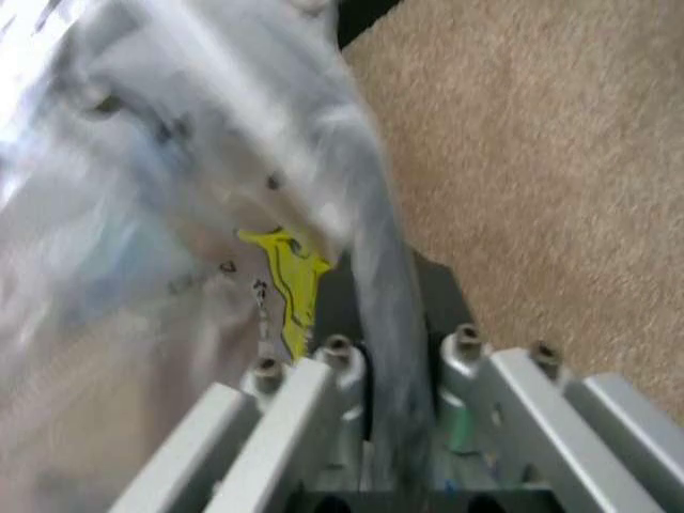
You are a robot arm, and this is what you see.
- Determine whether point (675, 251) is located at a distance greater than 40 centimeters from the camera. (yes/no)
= No
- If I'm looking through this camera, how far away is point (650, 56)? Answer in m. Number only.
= 0.287
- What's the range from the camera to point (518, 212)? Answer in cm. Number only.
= 30.8
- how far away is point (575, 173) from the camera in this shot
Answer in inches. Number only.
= 11.6
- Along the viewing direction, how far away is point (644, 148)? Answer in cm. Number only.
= 27.8
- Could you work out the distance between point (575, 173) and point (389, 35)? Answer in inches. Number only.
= 8.9
